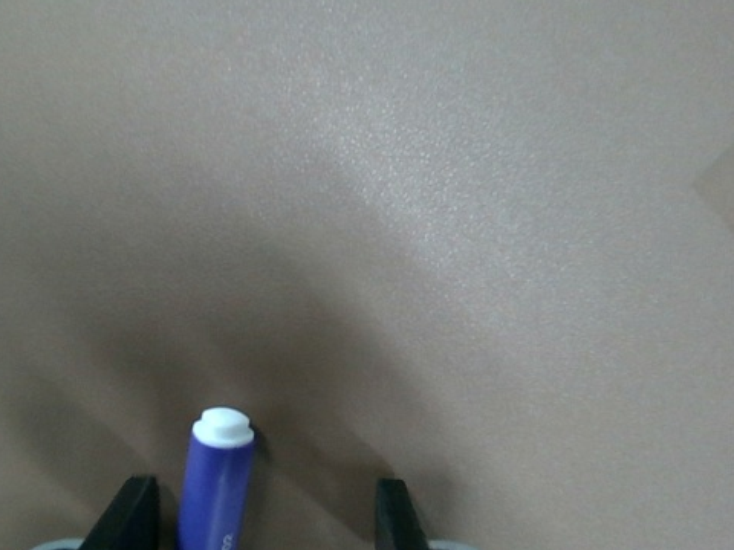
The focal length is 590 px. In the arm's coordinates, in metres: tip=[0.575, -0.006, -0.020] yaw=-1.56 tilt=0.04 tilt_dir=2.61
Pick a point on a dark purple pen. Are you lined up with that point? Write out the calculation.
Dark purple pen: pixel (208, 538)
Where the gripper would land: (264, 508)
Error right in the picture: about -0.011 m
Error up in the picture: about 0.006 m, after correcting for the viewing angle (in raw pixels, the point is below the landing spot)
Picture right, in the arm's axes = (cos(yaw), sin(yaw)) = (cos(-1.56), sin(-1.56)) = (0.011, -1.000)
Picture up, in the arm's axes = (-sin(yaw), cos(yaw)) = (1.000, 0.011)
Move = error right * picture right + error up * picture up = -0.011 * (0.011, -1.000) + 0.006 * (1.000, 0.011) = (0.006, 0.011) m
New position = tip + move = (0.575, -0.006) + (0.006, 0.011) = (0.581, 0.005) m
Distance to move = sqrt(0.006^2 + 0.011^2) = 0.013 m
Lined up (within 0.02 m)? 0.013 < 0.02, so yes
